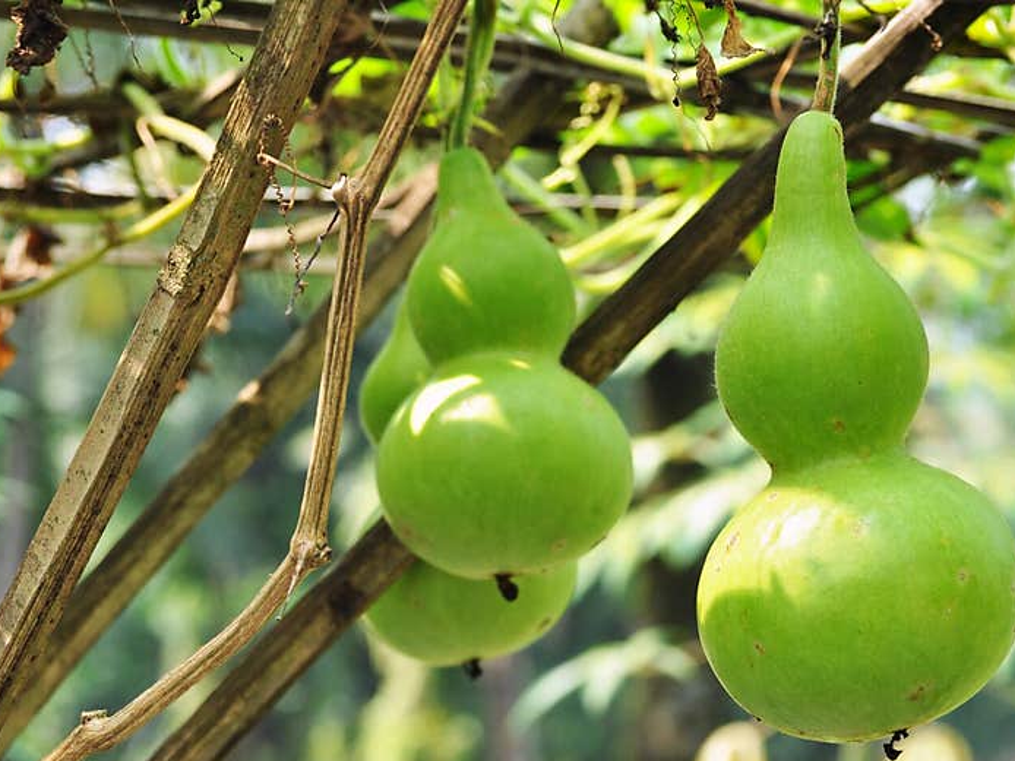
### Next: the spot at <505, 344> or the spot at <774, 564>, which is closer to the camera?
The spot at <774, 564>.

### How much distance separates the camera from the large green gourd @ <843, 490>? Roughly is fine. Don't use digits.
Nine hundred thirty-six millimetres.

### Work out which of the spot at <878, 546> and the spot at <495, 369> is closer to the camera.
The spot at <878, 546>.

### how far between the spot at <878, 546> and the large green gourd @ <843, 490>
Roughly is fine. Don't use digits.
Thirty-seven millimetres.

